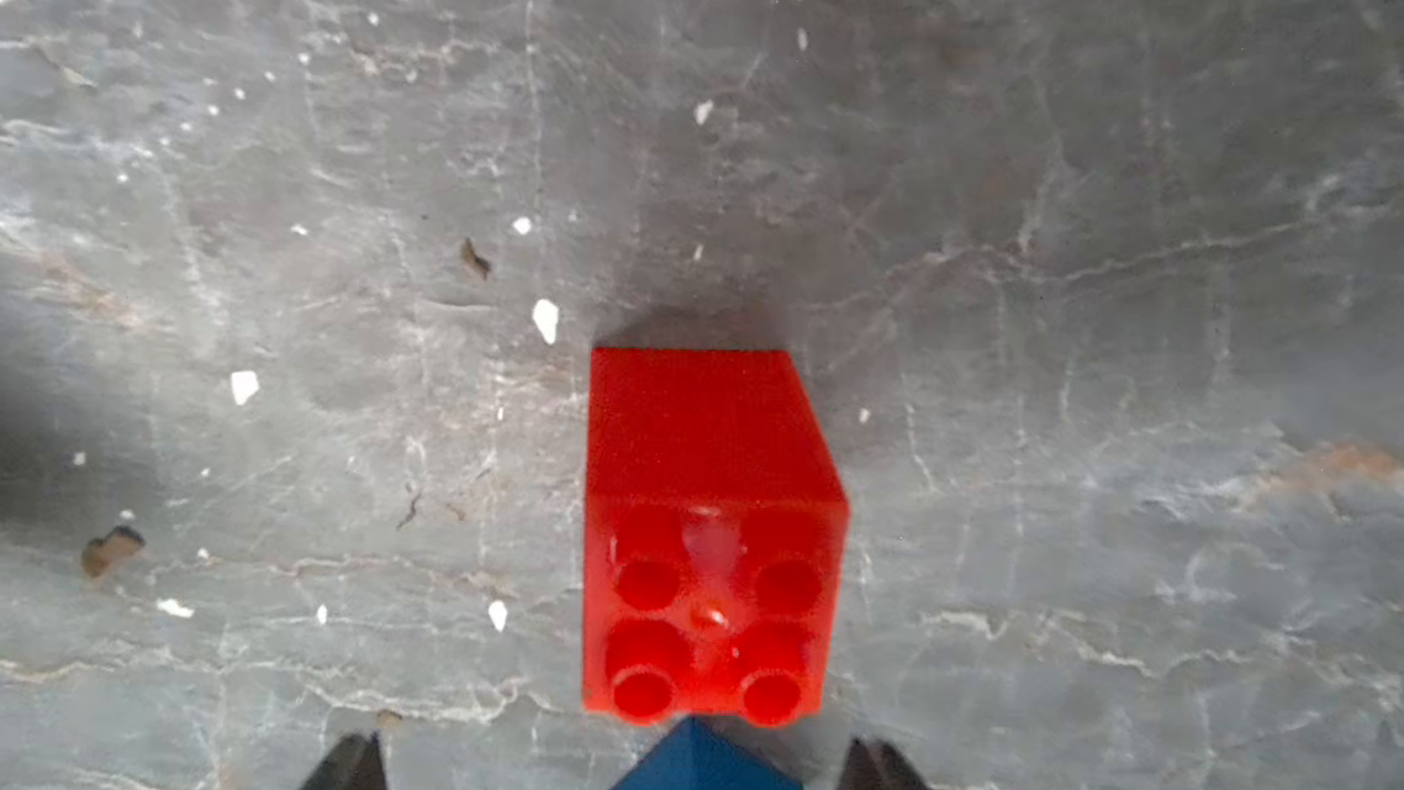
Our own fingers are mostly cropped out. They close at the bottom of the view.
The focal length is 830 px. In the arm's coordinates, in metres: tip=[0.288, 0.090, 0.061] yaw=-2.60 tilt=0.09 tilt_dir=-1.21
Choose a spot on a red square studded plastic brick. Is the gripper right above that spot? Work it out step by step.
Red square studded plastic brick: at (713, 485)
Going straight down, the gripper lands at: (628, 699)
Gap right in the image: about 0.010 m
Gap up in the image: about 0.026 m
Image right, in the arm's axes = (cos(yaw), sin(yaw)) = (cos(-2.60), sin(-2.60)) = (-0.857, -0.516)
Image up, in the arm's axes = (-sin(yaw), cos(yaw)) = (0.516, -0.857)
Move = gap right * image right + gap up * image up = 0.010 * (-0.857, -0.516) + 0.026 * (0.516, -0.857) = (0.005, -0.027) m
Goal = tip + move = (0.288, 0.090) + (0.005, -0.027) = (0.293, 0.063) m
Distance to move = sqrt(0.005^2 + (-0.027)^2) = 0.027 m
Lined up (within 0.02 m)? 0.027 >= 0.02, so no
